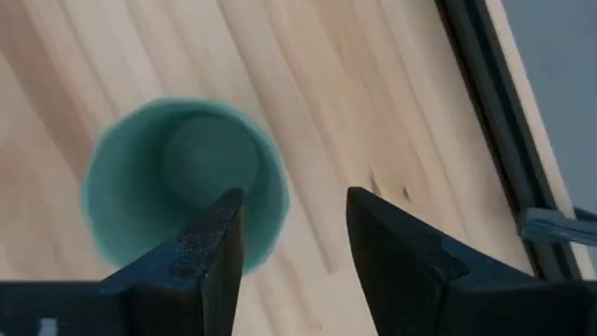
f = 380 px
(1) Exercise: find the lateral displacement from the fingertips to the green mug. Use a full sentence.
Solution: The left-right offset of the green mug with respect to the end effector is 65 mm left.
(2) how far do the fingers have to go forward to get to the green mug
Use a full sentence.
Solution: The forward distance from the fingertips along the tool axis to the green mug is 144 mm.
